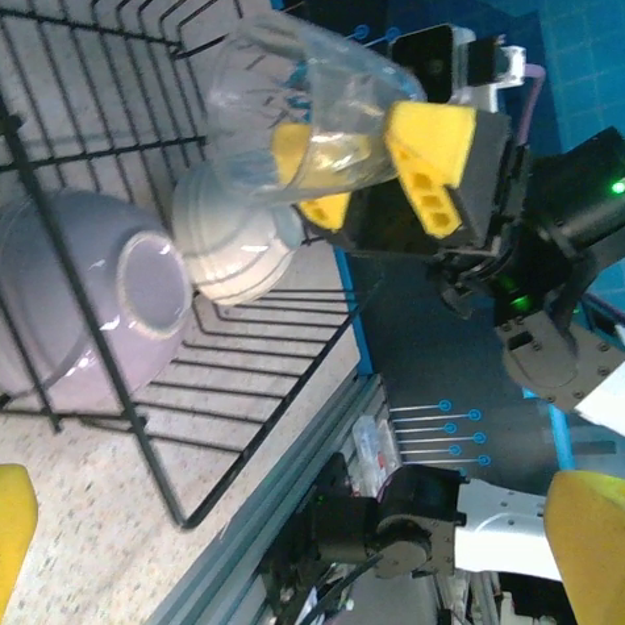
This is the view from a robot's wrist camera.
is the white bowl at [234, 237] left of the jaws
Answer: yes
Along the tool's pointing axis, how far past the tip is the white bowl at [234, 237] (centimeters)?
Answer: 26.9
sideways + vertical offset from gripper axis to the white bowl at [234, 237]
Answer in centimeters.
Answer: left by 3.7, down by 4.4
